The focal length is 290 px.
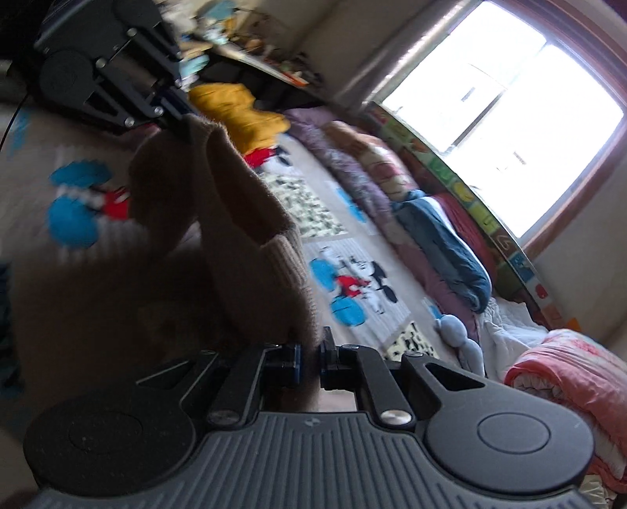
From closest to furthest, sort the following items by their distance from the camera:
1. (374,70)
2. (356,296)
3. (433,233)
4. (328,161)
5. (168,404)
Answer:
1. (168,404)
2. (356,296)
3. (433,233)
4. (328,161)
5. (374,70)

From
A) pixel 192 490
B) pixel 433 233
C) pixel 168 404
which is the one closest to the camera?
pixel 192 490

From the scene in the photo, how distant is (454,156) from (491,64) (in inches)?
27.80

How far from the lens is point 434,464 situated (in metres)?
0.042

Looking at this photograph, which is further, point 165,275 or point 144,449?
point 165,275

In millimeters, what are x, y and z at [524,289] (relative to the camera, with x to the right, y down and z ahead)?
(1130, 127, 1235)

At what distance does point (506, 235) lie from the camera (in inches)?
49.61

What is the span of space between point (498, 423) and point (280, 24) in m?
2.365

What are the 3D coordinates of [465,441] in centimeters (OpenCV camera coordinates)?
(3.2, 3.6, 4.5)

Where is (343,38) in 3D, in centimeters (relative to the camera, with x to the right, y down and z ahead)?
(22.8, -157.3, 156.1)

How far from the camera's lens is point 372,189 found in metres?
1.201

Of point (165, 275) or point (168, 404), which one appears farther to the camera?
point (165, 275)

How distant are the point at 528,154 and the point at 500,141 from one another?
18.9 cm

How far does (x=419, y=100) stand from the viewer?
1488 mm

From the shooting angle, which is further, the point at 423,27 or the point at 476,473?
the point at 423,27

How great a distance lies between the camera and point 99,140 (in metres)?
0.437

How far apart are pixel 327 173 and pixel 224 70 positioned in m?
1.047

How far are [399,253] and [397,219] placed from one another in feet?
0.503

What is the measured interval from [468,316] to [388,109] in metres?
1.271

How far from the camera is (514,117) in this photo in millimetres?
1214

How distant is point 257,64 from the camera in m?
1.270

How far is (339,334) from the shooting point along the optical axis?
1.754 feet

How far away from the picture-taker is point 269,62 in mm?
1519
